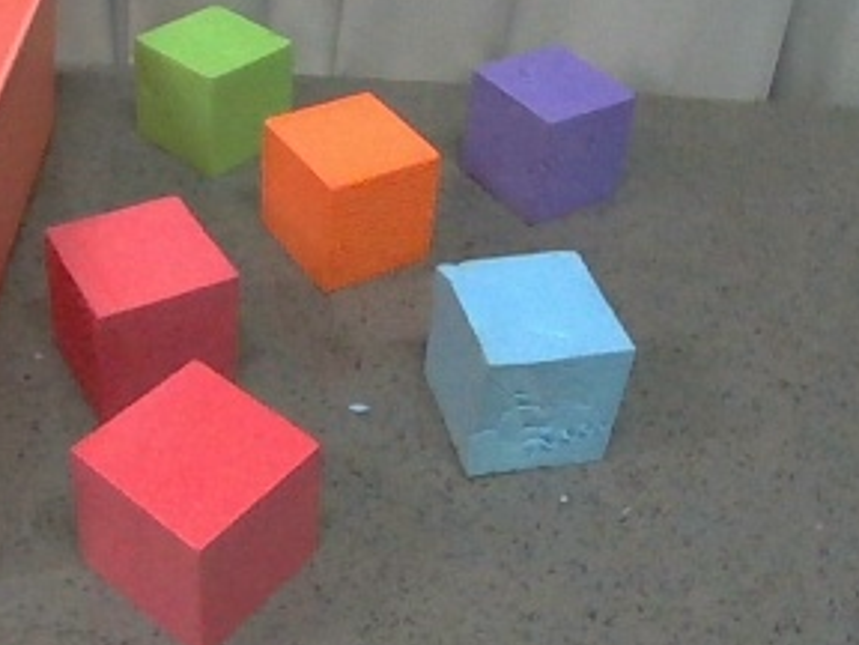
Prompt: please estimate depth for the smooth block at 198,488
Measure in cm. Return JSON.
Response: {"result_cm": 37.6}

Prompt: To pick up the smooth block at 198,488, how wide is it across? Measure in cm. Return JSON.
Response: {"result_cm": 7.9}

